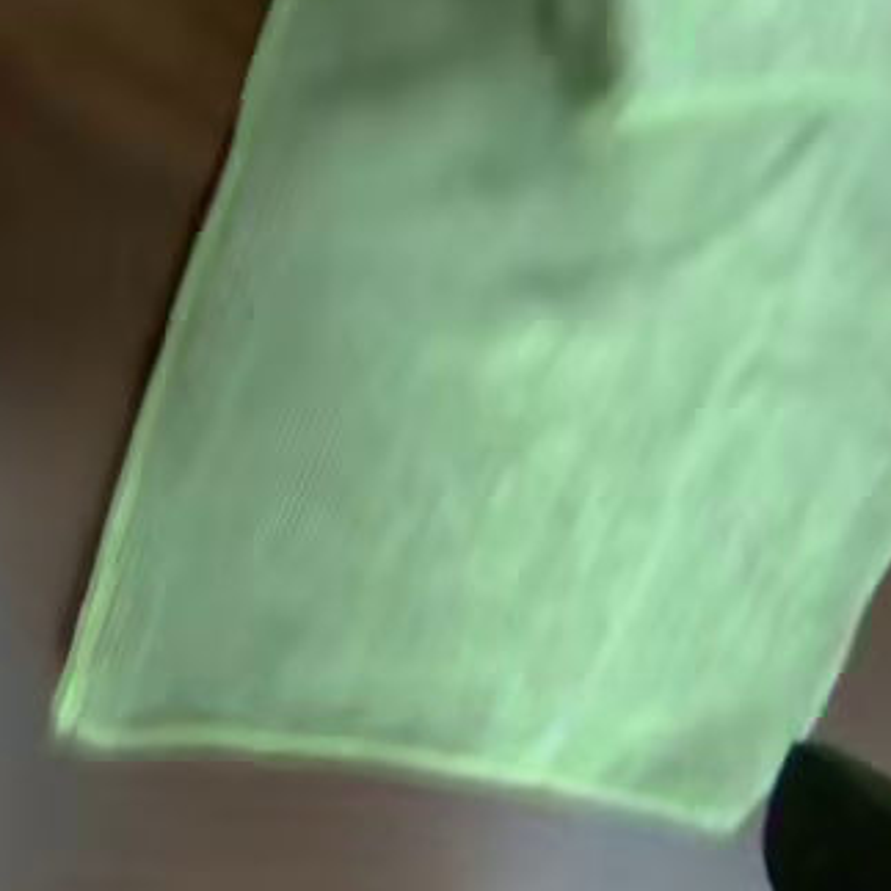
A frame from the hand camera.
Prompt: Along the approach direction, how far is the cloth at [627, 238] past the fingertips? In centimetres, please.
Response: Roughly 17.7 centimetres.

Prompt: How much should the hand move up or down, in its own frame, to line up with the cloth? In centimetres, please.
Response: 2.0 centimetres up.

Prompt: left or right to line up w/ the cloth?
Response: Right.

